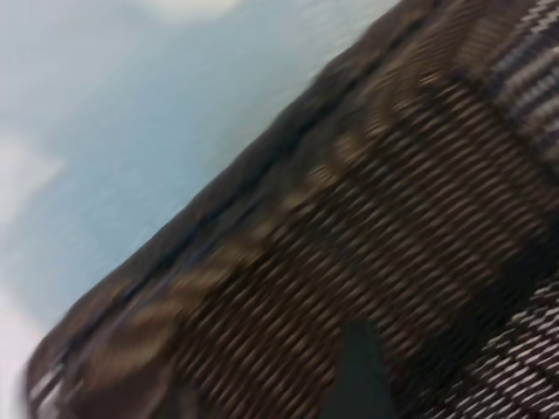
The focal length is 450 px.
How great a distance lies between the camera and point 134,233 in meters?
0.251

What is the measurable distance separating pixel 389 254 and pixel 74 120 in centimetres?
19.4

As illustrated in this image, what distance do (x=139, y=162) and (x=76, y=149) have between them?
0.033 m

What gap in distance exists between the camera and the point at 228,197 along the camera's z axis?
255 mm

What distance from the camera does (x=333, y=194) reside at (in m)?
0.266

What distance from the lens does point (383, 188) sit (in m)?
0.272

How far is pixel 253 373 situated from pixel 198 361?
32 mm

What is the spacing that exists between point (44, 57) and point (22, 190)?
71 mm

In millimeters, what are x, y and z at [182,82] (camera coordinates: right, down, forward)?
(-58, -65, 255)

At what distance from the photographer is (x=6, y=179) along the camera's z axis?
0.778 feet

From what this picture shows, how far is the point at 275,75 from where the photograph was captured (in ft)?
0.874

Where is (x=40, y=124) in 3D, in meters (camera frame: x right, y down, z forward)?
(-0.129, -0.039, 0.240)

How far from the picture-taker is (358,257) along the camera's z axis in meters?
0.271

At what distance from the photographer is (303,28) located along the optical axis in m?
0.269

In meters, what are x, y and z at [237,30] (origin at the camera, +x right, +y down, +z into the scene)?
(-0.028, -0.097, 0.261)

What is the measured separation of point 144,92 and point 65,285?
0.114 meters

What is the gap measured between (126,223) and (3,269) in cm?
6.5

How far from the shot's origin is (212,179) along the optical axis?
259 mm
